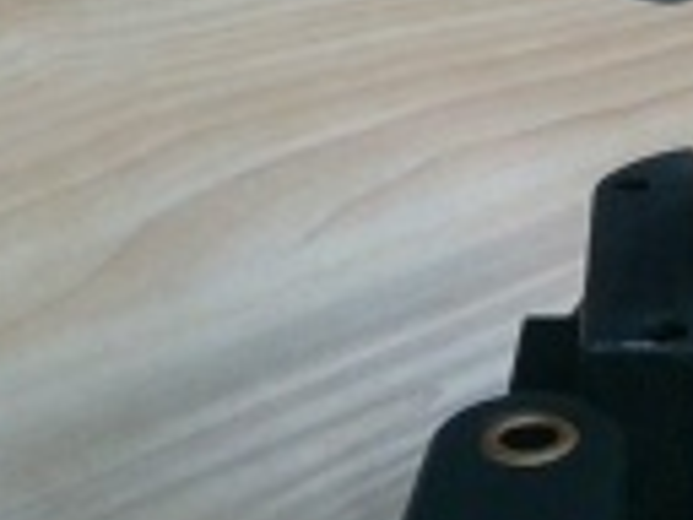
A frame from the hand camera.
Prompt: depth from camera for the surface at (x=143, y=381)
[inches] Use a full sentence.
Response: Relative to the camera, the surface at (x=143, y=381) sits at a depth of 10.3 in.

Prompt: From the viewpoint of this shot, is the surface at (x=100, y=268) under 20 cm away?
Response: No

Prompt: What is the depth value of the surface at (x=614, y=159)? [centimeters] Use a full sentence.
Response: The surface at (x=614, y=159) is at a depth of 31.4 cm.

